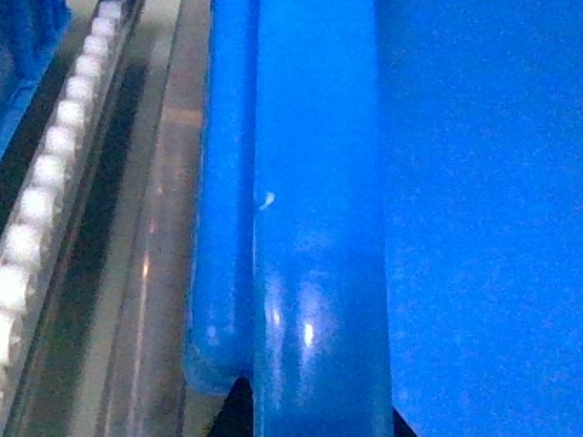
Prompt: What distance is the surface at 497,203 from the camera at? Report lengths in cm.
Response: 26.9 centimetres

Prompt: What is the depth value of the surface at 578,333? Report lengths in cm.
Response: 25.0 centimetres

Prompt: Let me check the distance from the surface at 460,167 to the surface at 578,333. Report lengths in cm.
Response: 7.4 centimetres

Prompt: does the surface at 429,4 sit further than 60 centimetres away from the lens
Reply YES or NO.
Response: NO

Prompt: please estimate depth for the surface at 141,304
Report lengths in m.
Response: 0.334 metres

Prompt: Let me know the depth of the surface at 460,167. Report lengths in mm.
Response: 273 millimetres

